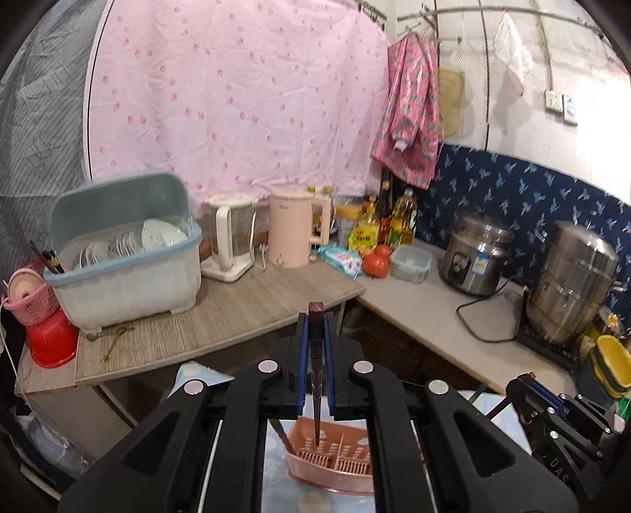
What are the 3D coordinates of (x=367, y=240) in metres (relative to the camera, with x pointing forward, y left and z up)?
(0.900, -0.195, 0.061)

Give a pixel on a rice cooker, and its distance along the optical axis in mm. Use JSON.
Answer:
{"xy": [477, 256], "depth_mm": 660}

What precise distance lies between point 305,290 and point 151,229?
44.6cm

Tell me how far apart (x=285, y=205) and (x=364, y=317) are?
499 millimetres

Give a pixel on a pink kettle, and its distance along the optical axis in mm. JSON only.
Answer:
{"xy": [296, 233], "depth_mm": 736}

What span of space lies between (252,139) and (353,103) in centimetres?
51.4

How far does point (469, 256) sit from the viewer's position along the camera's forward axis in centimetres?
68.3

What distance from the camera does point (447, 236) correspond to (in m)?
1.064

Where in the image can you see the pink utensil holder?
[335, 466]

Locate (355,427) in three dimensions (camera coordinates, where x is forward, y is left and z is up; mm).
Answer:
(239, -49, -208)

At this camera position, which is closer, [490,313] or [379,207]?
[490,313]

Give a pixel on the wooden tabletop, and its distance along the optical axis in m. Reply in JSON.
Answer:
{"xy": [221, 315], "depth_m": 0.529}

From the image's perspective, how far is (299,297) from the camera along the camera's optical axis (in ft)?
2.077

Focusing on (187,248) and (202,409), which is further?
(187,248)

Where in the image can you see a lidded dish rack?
(126, 252)

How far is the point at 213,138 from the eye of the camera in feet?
2.016

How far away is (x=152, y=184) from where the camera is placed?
1.580ft

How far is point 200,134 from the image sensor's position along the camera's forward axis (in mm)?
572

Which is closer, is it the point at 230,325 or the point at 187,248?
the point at 187,248

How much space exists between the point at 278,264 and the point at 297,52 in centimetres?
76.2

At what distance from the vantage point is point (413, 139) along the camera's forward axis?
0.861 meters

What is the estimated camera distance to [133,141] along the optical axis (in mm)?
475
